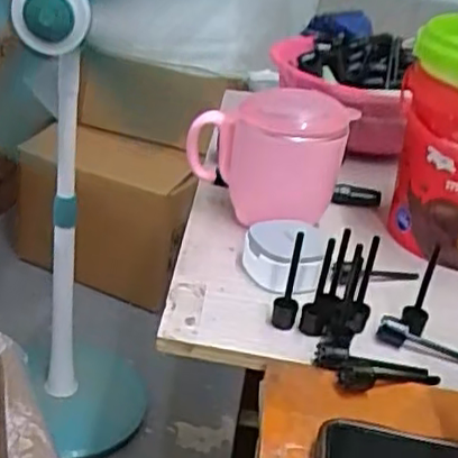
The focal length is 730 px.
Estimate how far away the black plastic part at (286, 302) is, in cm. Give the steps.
Edges: (298, 231), (282, 330)
Real span ≈ 6.0 cm
Span in pixels = √((298 − 282)² + (330 − 231)²) = 100 px
Distance = focal length × real span / span in pixels = 730 × 6.0 / 100 = 43.8 cm
